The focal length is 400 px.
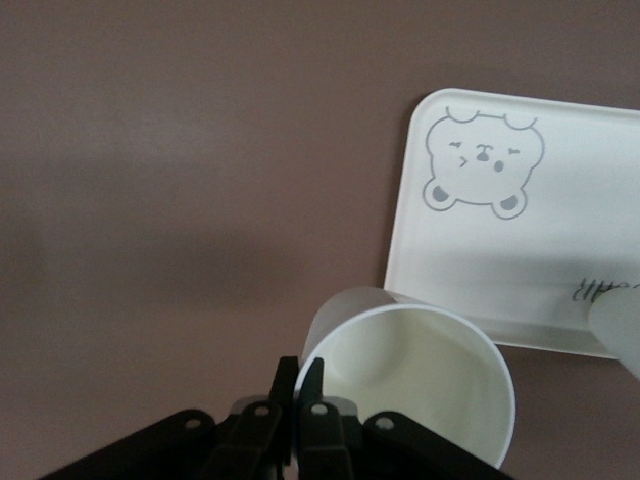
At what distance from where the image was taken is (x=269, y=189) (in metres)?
0.36

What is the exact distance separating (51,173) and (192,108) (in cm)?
15.1

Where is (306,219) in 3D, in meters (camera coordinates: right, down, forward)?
(-0.012, -0.019, 0.368)

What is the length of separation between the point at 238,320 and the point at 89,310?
0.15 m

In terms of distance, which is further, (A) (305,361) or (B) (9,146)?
(B) (9,146)

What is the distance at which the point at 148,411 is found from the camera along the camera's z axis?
419 millimetres

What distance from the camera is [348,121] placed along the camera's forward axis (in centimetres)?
34.9

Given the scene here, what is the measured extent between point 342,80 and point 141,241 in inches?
9.47

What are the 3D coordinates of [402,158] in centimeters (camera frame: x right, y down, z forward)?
(7.4, -7.2, 35.2)

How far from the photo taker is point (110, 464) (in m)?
0.10

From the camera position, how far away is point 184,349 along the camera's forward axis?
403 mm

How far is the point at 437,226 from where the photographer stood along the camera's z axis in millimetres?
359

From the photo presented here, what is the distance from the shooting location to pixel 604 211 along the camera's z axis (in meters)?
0.35

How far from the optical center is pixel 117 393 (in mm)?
417

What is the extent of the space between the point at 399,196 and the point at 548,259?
151 millimetres

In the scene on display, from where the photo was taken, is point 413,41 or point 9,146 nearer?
point 413,41

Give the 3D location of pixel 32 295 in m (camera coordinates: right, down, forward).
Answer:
(-0.292, 0.057, 0.401)

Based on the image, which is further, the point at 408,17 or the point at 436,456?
the point at 408,17

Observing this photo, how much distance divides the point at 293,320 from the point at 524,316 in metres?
0.22

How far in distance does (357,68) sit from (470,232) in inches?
6.91

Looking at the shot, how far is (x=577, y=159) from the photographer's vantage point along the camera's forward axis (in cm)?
34.1

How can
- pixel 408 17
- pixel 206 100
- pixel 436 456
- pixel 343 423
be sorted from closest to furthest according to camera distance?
pixel 436 456, pixel 343 423, pixel 408 17, pixel 206 100

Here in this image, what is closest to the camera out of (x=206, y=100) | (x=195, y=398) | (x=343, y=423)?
(x=343, y=423)
